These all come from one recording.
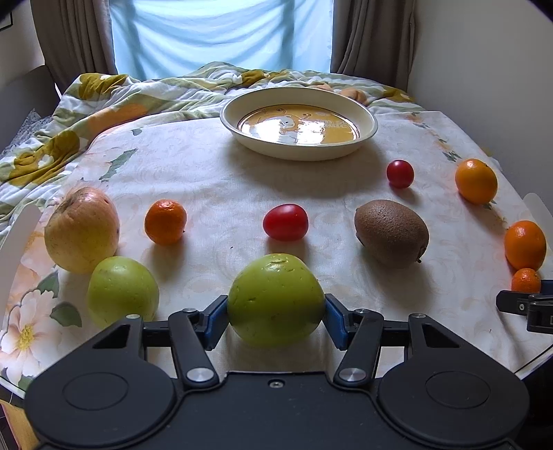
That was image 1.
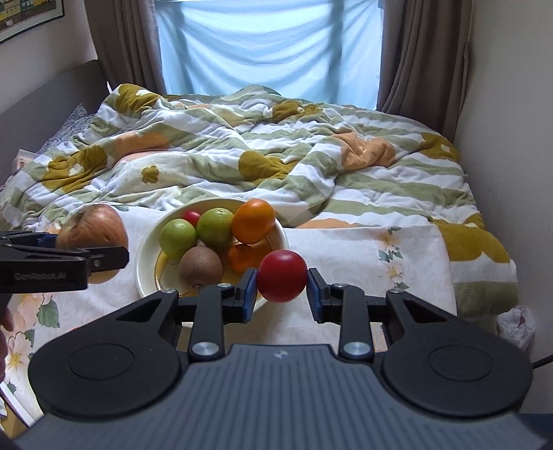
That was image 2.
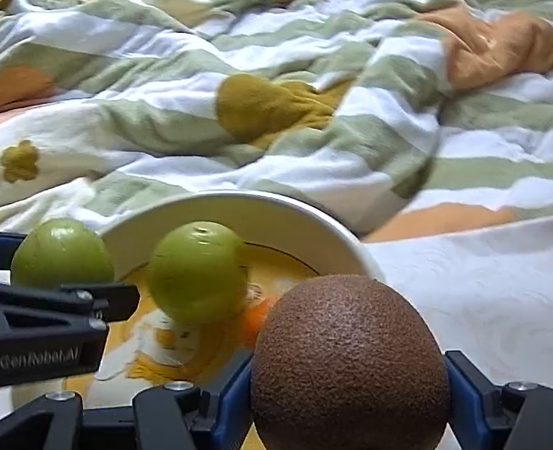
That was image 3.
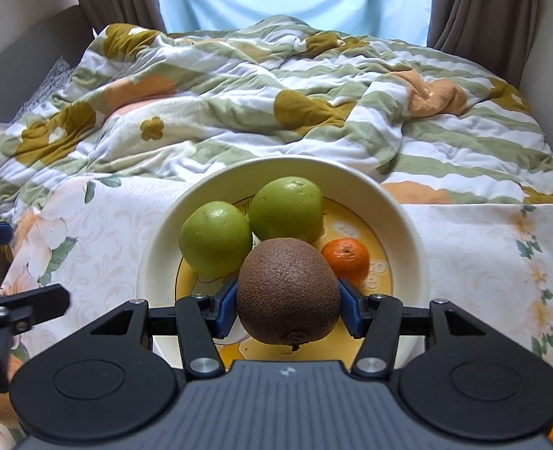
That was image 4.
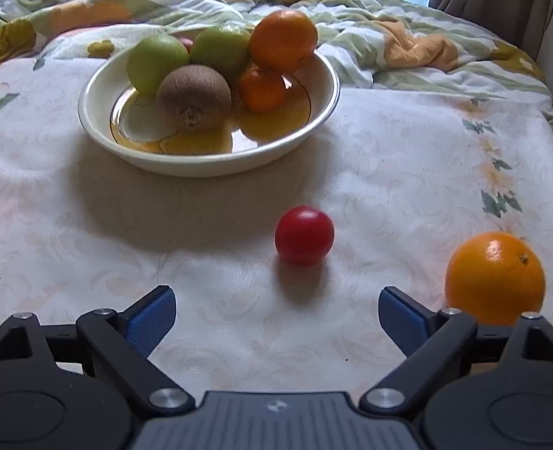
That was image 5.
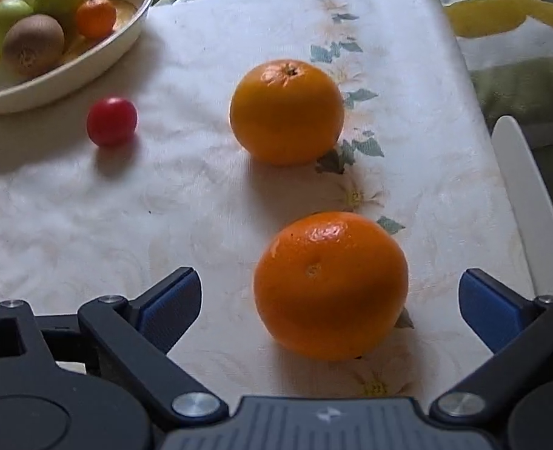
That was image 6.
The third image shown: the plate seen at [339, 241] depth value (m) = 0.276
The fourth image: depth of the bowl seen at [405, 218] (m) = 0.185
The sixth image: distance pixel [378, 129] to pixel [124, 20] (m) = 0.240
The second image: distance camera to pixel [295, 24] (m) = 1.094
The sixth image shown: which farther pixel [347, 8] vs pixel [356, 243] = pixel [347, 8]
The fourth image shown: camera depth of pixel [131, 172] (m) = 0.570
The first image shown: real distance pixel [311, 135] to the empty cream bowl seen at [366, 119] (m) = 0.080
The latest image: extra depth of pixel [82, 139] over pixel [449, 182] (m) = 0.057
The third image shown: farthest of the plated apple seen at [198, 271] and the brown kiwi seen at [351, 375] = plated apple
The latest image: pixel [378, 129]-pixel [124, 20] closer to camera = pixel [378, 129]
